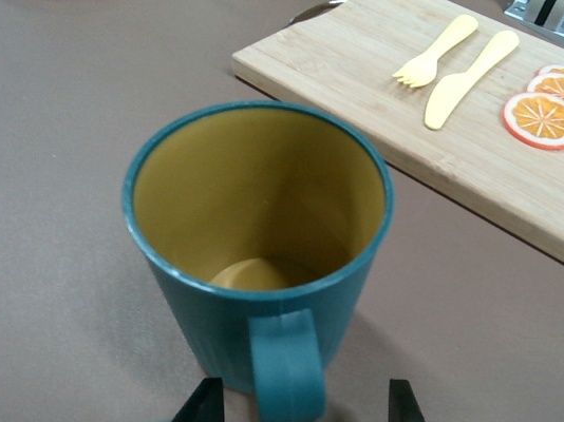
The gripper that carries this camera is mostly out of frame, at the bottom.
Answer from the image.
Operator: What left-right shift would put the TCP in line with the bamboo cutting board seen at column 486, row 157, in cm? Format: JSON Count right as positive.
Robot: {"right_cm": 11.4}
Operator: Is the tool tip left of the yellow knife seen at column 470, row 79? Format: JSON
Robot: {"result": true}
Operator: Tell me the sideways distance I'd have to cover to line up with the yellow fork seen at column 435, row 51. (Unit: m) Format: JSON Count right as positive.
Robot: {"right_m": 0.096}
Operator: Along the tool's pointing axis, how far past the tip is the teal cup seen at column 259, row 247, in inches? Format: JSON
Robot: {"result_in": 2.2}
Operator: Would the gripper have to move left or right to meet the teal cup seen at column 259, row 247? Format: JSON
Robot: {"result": "left"}
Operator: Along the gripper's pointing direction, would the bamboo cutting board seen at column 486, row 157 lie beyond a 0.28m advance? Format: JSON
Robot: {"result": false}
